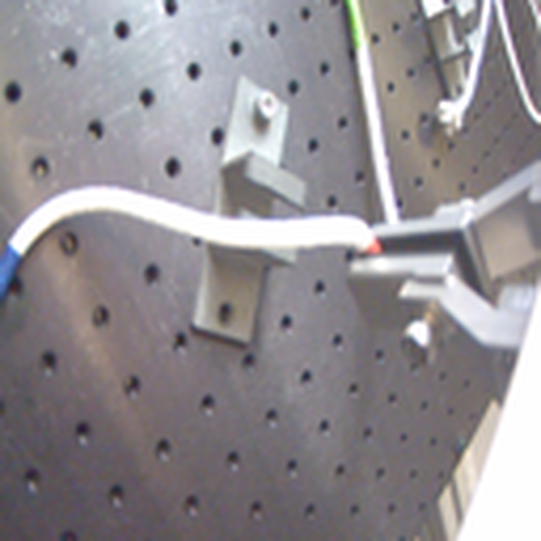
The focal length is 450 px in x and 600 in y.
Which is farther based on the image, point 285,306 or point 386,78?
point 386,78

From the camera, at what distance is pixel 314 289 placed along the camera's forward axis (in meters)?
0.23

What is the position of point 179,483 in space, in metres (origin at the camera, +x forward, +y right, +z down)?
(0.181, -0.041, 0.068)

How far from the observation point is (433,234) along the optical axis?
4.70 inches

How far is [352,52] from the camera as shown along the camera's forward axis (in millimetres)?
244

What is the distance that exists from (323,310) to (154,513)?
11.3 centimetres

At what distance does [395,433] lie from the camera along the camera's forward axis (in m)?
0.26

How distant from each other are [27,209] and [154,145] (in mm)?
55

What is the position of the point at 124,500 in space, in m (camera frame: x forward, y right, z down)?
(0.166, -0.061, 0.070)

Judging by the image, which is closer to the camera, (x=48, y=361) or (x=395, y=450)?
(x=48, y=361)

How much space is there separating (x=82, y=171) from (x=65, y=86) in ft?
0.09

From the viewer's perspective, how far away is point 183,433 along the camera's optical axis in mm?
183

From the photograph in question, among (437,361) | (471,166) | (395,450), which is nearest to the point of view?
(395,450)

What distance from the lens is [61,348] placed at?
0.503ft

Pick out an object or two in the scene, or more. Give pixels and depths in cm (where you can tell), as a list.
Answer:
- cable (192,217)
- fixture (243,234): 13.9 cm

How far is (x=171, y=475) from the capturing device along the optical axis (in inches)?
7.04

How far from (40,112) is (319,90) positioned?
14.0 cm

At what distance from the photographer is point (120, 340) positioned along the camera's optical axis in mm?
167
